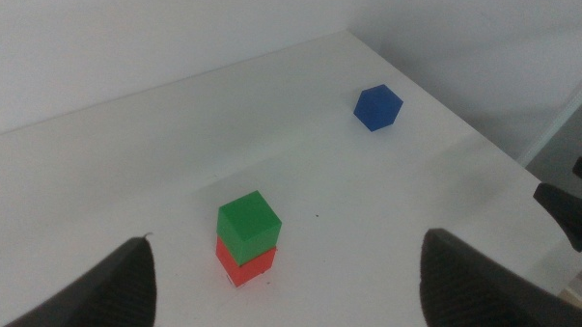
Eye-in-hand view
What lateral offset do the fingertips have to make up to be aligned with the green cube @ 248,221 in inches? A rough figure will do. -> Left 1 inch
Tell me how much farther the gripper must advance to line up with the green cube @ 248,221. (in inches) A rough figure will do. -> Approx. 12 inches
